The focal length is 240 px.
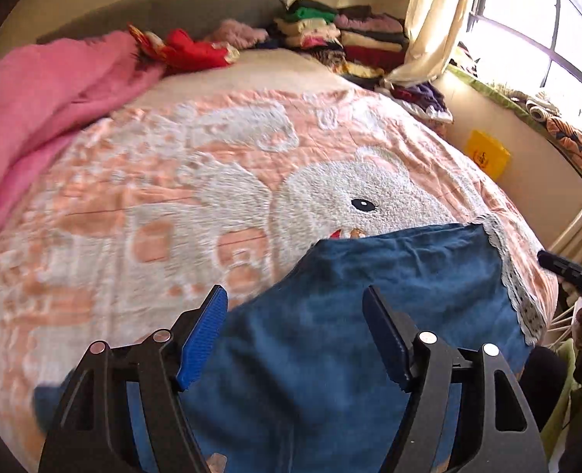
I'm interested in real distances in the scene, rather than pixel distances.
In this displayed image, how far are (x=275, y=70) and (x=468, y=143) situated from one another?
4.280ft

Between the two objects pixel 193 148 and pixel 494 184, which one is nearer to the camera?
pixel 193 148

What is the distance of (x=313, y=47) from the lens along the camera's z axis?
3.901ft

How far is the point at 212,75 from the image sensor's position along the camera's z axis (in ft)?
2.184

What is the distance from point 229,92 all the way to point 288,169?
1.006ft

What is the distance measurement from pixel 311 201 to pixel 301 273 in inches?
4.18

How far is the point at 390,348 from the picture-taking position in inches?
2.77

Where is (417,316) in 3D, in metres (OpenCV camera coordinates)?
(0.107, 0.068, 0.173)

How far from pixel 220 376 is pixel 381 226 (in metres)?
0.221

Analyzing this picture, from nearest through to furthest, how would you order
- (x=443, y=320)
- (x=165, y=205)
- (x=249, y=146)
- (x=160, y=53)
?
(x=443, y=320)
(x=165, y=205)
(x=249, y=146)
(x=160, y=53)

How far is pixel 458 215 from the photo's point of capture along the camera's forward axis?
28.6 centimetres

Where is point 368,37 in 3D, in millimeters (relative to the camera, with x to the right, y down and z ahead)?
(543, -1404, 1176)

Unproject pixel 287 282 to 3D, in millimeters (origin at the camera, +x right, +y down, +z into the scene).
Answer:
(-3, 36, 185)

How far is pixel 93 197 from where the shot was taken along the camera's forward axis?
221 mm

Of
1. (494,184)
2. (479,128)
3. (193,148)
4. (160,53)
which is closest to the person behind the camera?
(193,148)

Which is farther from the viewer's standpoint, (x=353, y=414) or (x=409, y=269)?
(x=409, y=269)

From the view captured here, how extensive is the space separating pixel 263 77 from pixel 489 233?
771 mm

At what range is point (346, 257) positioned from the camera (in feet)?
0.668

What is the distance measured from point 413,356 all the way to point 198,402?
0.429ft

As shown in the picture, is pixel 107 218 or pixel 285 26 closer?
pixel 107 218

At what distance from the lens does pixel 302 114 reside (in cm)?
42.5

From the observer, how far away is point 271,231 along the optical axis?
23.4cm

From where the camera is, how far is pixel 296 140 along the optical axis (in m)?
0.356
